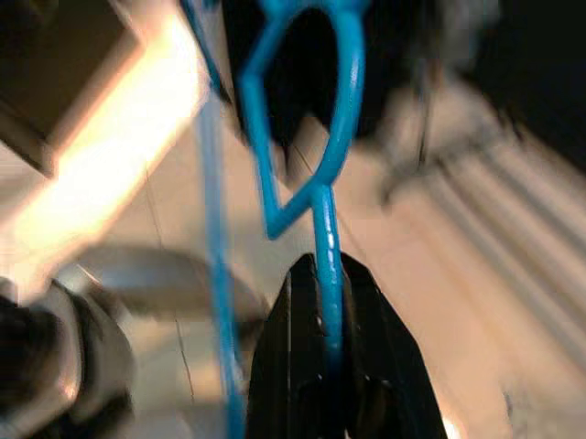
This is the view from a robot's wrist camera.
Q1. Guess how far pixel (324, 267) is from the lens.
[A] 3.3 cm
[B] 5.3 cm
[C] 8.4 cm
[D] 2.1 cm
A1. C

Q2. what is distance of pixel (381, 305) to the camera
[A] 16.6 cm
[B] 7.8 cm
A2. B

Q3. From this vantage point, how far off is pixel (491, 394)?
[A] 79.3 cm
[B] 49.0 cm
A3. A

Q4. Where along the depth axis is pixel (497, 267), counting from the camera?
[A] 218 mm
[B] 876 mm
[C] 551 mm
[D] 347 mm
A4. B

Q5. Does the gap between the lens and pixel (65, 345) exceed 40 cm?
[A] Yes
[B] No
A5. B

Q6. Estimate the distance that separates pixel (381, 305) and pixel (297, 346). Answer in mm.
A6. 20 mm

